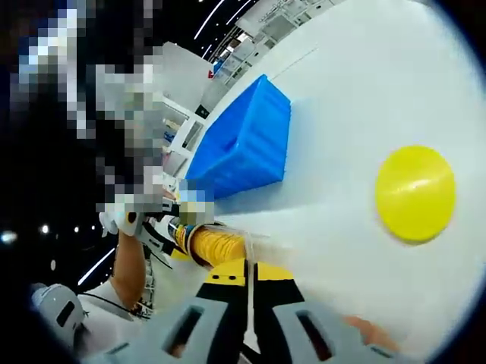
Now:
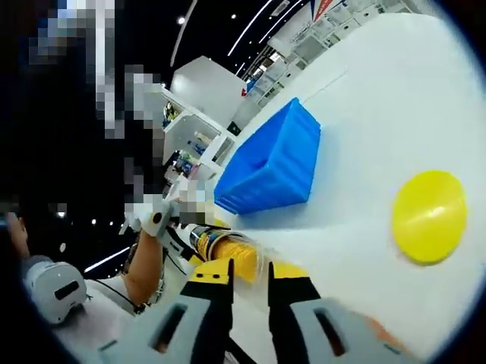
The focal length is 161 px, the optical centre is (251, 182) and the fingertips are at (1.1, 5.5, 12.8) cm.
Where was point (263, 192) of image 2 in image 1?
[234, 174]
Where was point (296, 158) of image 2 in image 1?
[267, 136]
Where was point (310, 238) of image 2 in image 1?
[289, 219]
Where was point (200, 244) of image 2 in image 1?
[178, 237]
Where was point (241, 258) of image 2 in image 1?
[227, 250]
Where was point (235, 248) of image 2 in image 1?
[218, 239]
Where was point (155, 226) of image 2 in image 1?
[131, 225]
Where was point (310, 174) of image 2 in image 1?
[283, 152]
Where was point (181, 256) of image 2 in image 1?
[163, 252]
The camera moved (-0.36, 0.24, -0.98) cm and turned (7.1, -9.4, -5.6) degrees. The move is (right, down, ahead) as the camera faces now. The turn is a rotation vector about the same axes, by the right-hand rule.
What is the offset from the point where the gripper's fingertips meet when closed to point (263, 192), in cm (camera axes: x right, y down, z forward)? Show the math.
Same point in image 1: (234, 174)
Lens distortion: small
Corrected for the turn = (234, 174) rotated by (-7.1, 9.4, 5.6) degrees = (260, 194)
Disparity in x = 260 - 263 = -3 px, too small to triangulate
Estimated depth ≈ 21.1 cm
Right of the camera = (x - centre x) · depth / focal length = (263 - 251) · 21.1 / 161 = 1.6 cm
Down from the camera = (y - centre y) · depth / focal length = (192 - 182) · 21.1 / 161 = 1.3 cm
From the fingertips = (right, down, depth) - fingertips = (1.6, 1.3, 21.1) - (1.1, 5.5, 12.8) = (0.5, -4.2, 8.3) cm
Between the fingers? no
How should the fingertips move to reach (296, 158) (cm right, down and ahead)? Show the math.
Same point in image 1: (267, 136)
Lens distortion: small
Corrected for the turn = (267, 136) rotated by (-7.1, 9.4, 5.6) degrees = (297, 159)
Disparity in x = 297 - 296 = 1 px, too small to triangulate
Estimated depth ≈ 19.4 cm
Right of the camera ≈ 5.7 cm
Down from the camera ≈ -3.1 cm
From the fingertips = (right, down, depth) - fingertips = (5.7, -3.1, 19.4) - (1.1, 5.5, 12.8) = (4.6, -8.6, 6.6) cm
Between the fingers? no
